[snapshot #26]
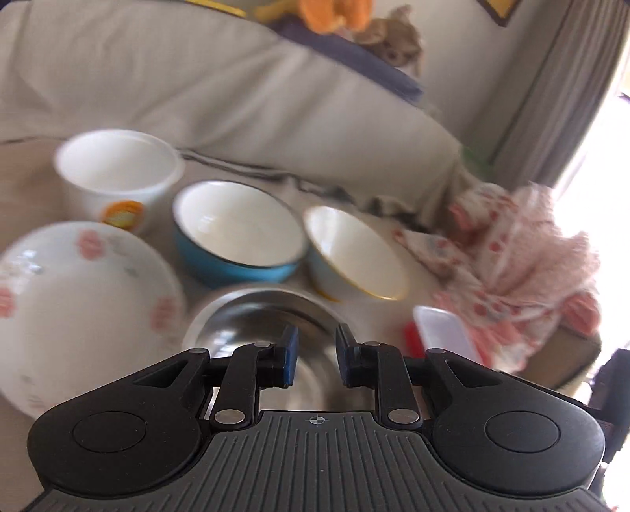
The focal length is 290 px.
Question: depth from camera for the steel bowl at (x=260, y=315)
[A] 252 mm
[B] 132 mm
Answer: [A]

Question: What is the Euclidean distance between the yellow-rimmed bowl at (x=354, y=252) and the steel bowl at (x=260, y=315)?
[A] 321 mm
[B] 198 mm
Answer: [B]

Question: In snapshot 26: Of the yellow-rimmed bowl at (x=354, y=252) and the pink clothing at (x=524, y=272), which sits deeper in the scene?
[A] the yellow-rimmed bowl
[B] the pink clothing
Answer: [B]

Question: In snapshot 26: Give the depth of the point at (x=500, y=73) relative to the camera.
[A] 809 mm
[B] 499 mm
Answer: [A]

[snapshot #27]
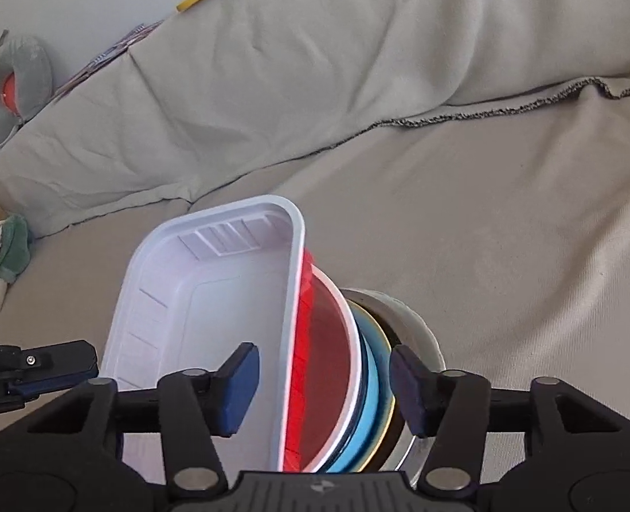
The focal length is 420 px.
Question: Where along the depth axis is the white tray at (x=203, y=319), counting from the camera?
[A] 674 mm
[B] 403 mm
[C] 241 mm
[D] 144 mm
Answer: [C]

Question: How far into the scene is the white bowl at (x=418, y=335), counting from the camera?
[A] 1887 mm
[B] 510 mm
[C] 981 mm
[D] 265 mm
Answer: [D]

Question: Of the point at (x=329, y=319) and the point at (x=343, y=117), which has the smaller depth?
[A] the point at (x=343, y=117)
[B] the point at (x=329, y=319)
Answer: [B]

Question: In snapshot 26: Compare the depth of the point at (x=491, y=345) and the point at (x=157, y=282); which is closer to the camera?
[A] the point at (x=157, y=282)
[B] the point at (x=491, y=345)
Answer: [A]

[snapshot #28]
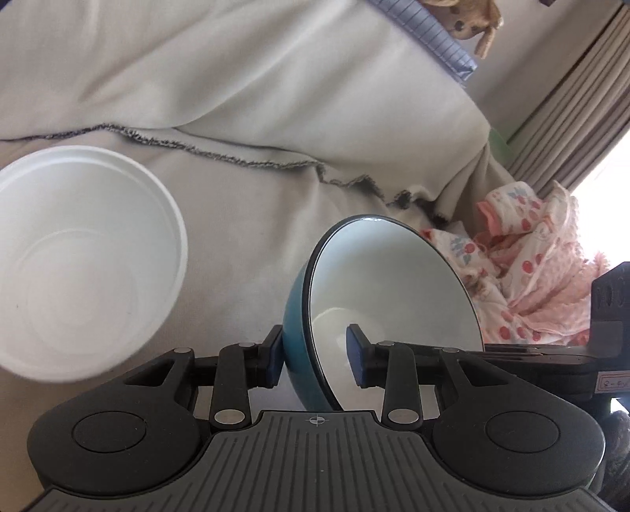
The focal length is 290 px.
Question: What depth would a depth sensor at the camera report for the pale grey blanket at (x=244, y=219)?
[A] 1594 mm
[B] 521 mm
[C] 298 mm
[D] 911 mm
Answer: [C]

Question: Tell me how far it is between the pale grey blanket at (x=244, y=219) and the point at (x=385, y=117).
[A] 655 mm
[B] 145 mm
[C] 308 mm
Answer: [C]

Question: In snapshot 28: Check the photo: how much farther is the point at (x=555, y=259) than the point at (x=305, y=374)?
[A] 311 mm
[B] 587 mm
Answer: [A]

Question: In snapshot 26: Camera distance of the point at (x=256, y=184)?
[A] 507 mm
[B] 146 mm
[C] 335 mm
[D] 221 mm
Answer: [A]

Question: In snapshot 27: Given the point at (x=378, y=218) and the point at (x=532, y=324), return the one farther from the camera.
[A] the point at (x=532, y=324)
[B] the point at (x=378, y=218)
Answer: [B]

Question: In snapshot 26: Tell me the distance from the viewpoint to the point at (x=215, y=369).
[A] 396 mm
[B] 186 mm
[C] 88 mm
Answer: [C]

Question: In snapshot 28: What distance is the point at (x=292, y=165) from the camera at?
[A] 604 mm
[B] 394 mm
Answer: [B]

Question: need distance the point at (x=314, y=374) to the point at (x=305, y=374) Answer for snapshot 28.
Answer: 5 mm

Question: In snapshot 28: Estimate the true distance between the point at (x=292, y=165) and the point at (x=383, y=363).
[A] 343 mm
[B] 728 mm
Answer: [A]

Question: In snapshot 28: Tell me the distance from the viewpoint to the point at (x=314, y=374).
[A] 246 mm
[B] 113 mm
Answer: [B]

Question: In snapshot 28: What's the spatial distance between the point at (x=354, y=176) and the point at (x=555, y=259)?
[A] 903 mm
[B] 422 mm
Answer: [B]

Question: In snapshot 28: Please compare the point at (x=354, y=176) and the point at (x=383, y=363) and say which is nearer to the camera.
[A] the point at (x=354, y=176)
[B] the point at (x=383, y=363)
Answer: [B]

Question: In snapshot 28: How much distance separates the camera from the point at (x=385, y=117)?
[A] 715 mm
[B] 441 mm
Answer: [B]

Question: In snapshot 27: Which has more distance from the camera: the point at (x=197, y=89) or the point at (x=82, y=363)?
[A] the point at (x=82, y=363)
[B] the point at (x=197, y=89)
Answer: [B]

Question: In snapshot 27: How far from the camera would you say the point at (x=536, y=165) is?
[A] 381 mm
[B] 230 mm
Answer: [A]

